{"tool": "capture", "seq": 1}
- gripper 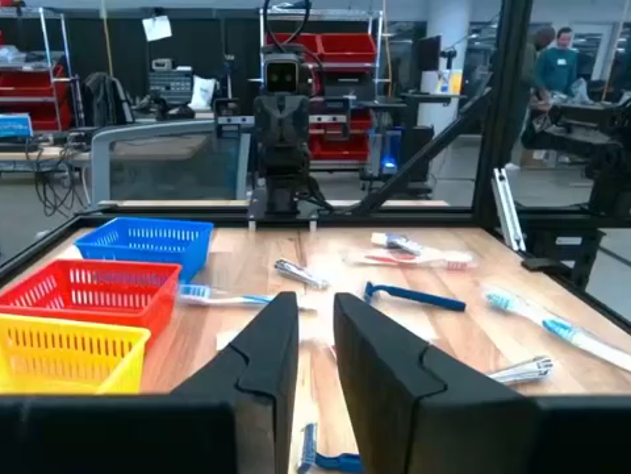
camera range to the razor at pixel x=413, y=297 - 50.9 cm.
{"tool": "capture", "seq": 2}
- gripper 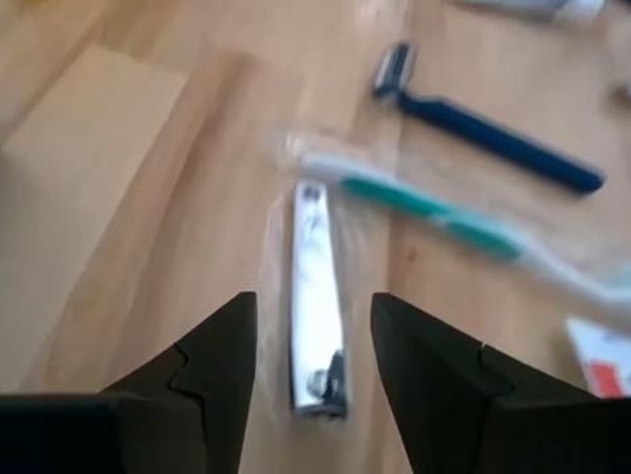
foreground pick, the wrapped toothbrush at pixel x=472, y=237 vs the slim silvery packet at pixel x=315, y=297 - The slim silvery packet.
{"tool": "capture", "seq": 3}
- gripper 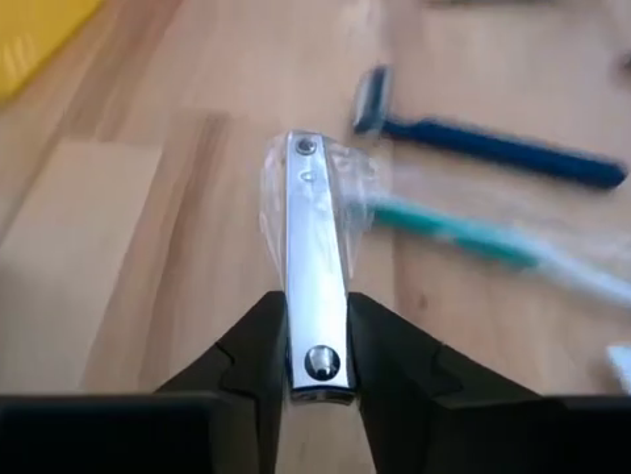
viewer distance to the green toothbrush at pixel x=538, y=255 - 16.6 cm.
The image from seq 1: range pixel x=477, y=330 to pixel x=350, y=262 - 21.2 cm.
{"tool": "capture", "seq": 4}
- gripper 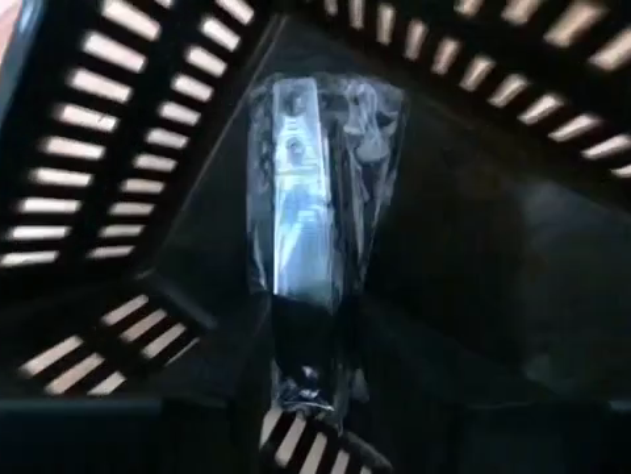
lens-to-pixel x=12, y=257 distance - 8.3 cm.
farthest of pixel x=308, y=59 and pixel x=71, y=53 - Pixel x=308, y=59.
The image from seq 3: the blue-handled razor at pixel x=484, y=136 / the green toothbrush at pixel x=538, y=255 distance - 5.5 cm.
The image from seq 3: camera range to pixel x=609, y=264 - 17.0 cm.
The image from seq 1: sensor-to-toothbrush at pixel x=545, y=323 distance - 47.3 cm.
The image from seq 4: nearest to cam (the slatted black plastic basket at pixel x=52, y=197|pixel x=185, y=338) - The slatted black plastic basket at pixel x=52, y=197.
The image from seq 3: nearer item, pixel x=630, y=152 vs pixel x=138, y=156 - Pixel x=138, y=156.
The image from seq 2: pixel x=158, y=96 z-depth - 16.2 cm.
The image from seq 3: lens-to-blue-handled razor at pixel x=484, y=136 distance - 18.7 cm.
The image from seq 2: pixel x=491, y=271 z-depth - 17.1 cm.
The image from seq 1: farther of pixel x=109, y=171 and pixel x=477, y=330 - Pixel x=109, y=171.
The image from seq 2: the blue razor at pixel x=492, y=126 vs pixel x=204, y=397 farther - The blue razor at pixel x=492, y=126.
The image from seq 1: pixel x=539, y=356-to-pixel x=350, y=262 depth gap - 20.1 cm.
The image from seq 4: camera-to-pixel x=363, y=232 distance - 10.8 cm.
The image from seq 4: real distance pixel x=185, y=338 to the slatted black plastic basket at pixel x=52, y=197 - 4.8 cm.
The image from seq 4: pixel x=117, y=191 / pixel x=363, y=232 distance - 6.2 cm.
